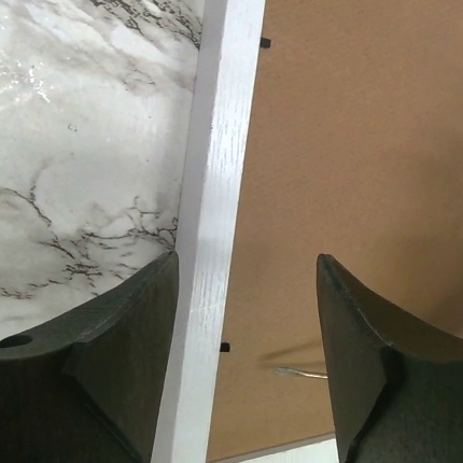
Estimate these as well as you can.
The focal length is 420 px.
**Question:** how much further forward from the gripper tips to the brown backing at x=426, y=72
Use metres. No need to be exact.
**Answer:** 0.14 meters

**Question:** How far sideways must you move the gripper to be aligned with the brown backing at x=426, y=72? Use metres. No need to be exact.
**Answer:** 0.10 meters to the right

